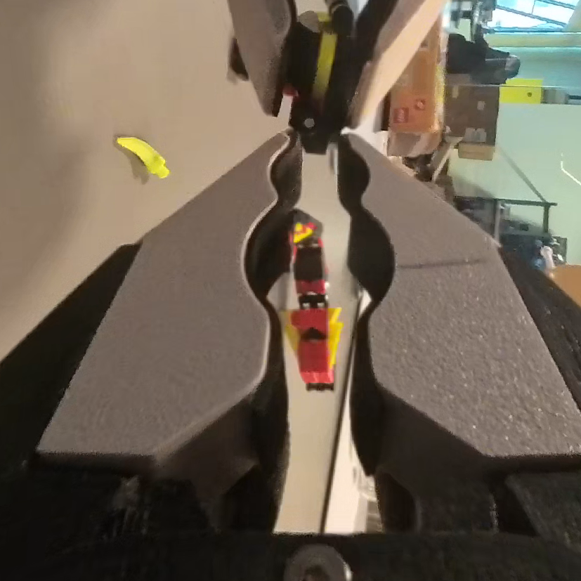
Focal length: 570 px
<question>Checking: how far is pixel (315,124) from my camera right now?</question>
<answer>The camera is 13.0 cm from pixel (315,124).</answer>
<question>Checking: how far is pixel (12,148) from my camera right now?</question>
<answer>The camera is 11.8 cm from pixel (12,148).</answer>
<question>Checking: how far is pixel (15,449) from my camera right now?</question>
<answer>The camera is 7.2 cm from pixel (15,449).</answer>
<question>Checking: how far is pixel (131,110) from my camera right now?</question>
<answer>The camera is 15.3 cm from pixel (131,110).</answer>
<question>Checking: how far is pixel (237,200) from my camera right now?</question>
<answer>The camera is 10.7 cm from pixel (237,200).</answer>
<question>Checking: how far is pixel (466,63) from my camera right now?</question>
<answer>The camera is 378.6 cm from pixel (466,63).</answer>
